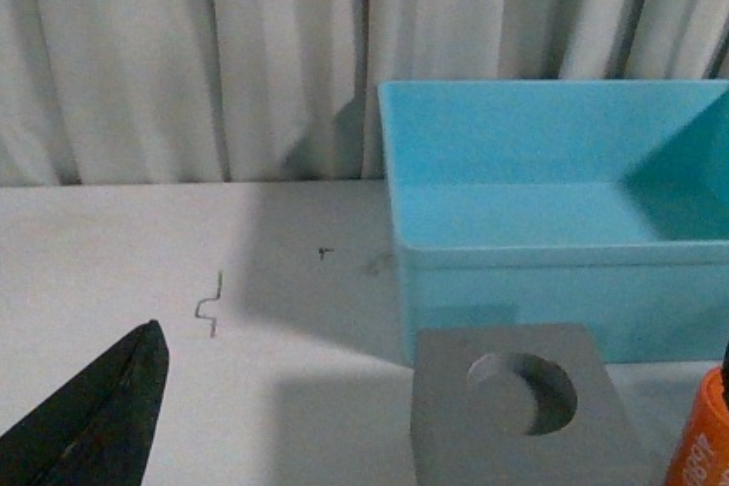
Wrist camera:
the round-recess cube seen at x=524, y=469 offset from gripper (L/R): 6 cm to the right
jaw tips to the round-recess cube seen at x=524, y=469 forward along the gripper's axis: 11 cm
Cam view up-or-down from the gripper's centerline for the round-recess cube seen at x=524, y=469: down
